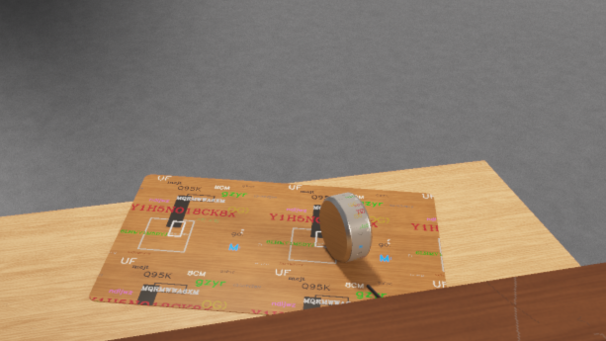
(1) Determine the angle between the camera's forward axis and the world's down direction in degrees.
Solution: 58°
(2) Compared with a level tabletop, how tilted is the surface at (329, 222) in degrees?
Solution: 90°
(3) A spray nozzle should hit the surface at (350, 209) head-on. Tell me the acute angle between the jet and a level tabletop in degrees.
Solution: 69°
